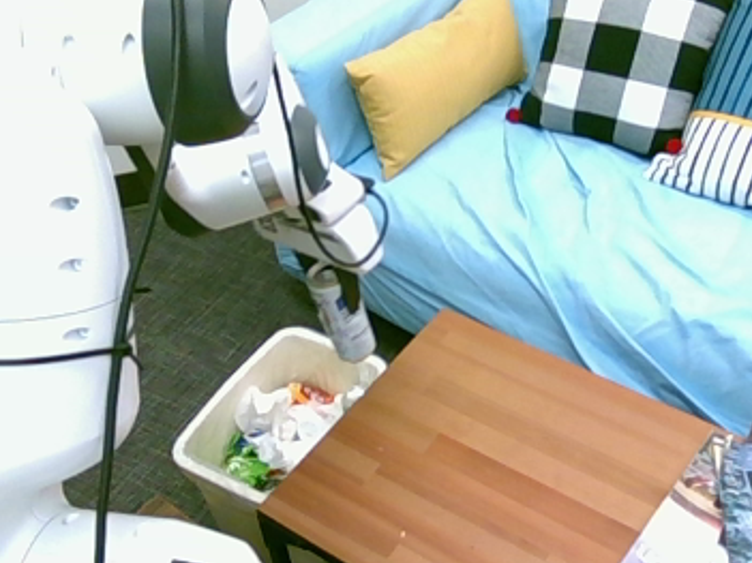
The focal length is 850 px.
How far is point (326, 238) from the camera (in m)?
1.000
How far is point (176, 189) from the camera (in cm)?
79.4
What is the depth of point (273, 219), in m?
1.055
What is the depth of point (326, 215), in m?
0.941
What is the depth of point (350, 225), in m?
0.963
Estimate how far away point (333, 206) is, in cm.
94.4
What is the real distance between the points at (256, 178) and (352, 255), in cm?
17.5
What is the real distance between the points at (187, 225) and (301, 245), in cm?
22.0
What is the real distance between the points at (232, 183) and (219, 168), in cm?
1.9
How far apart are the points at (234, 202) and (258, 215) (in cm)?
3.4
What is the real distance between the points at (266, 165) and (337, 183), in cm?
13.9
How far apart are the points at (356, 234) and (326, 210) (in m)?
0.048
